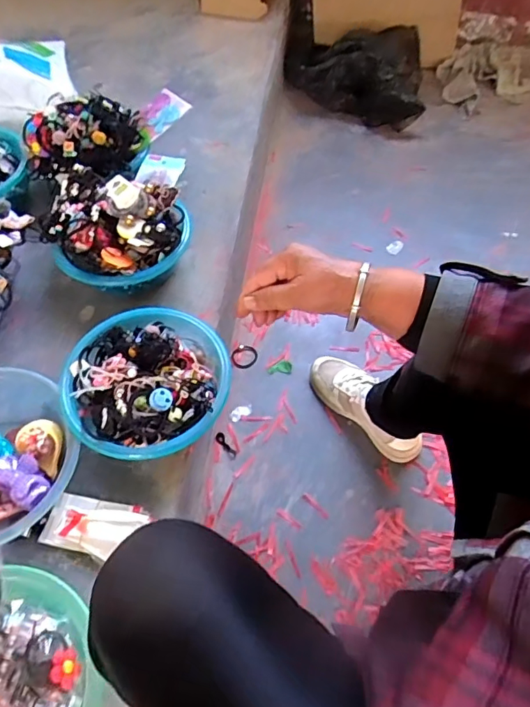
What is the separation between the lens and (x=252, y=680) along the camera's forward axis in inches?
14.50

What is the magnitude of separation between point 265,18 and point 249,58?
0.702 ft

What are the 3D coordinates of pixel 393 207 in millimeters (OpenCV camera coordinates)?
(313, -356, 1208)

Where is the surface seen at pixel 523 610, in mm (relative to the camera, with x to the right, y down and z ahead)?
(123, 122, 236)

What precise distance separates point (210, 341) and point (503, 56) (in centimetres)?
138.4

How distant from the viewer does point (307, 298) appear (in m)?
0.44

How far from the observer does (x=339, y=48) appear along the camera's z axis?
4.404ft

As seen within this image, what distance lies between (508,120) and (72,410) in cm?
141.3

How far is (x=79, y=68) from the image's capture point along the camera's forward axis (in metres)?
1.22

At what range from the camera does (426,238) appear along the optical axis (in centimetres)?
117.4

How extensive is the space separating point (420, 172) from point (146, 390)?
3.247 feet

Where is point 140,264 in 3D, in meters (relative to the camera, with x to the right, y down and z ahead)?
(-0.202, -0.144, 0.804)

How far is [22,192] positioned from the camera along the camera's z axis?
920 mm

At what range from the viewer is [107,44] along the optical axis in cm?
119.5

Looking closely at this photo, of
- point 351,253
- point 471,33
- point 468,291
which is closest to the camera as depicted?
point 468,291

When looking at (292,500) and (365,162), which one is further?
(365,162)

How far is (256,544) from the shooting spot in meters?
0.79

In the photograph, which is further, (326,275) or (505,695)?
(326,275)

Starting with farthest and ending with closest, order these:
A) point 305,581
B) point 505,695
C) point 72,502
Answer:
point 305,581 → point 72,502 → point 505,695

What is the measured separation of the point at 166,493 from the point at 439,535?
457 millimetres

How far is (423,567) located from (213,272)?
596mm

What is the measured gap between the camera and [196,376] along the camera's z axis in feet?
2.29

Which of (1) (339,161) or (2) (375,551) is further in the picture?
(1) (339,161)
